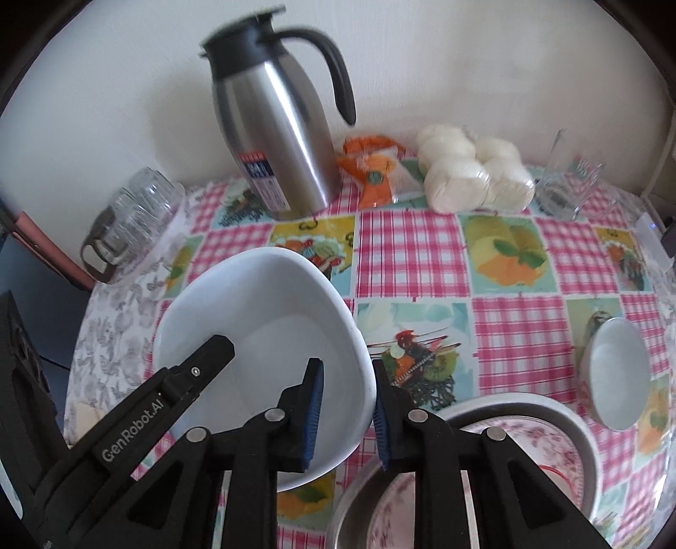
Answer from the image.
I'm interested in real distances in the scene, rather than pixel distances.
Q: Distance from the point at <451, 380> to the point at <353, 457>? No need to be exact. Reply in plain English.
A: Straight line: 12 centimeters.
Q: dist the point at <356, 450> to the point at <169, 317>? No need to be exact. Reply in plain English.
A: About 19 centimeters apart.
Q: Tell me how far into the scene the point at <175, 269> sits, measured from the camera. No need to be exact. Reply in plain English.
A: 36 centimeters, roughly.
